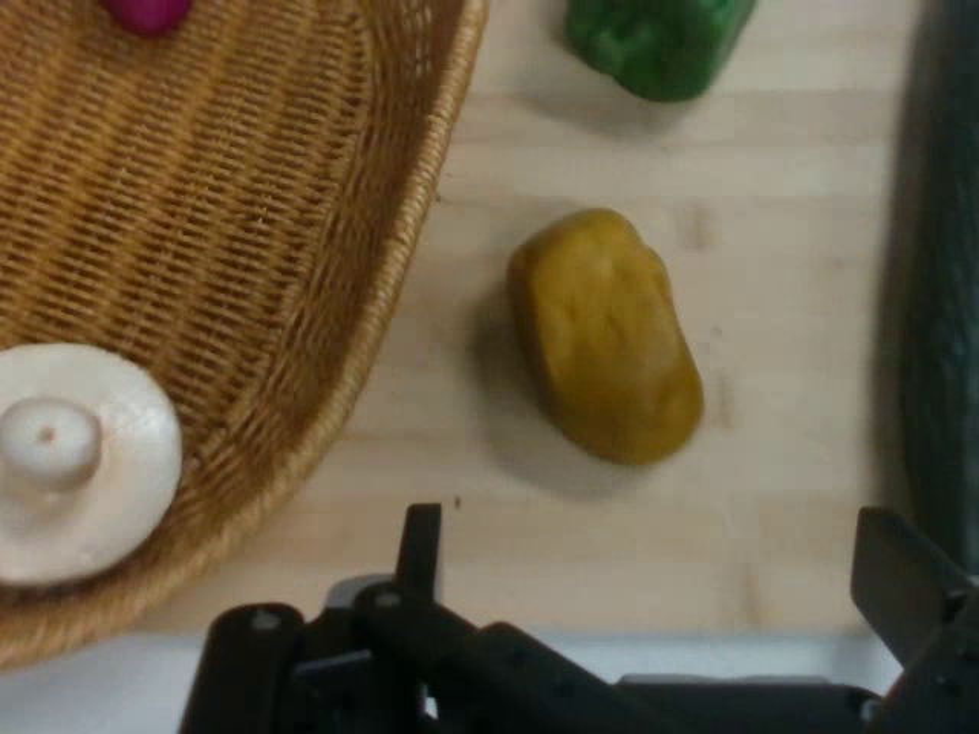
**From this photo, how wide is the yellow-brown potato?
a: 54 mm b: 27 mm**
a

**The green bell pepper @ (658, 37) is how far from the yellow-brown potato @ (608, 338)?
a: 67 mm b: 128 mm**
b

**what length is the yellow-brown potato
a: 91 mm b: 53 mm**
a

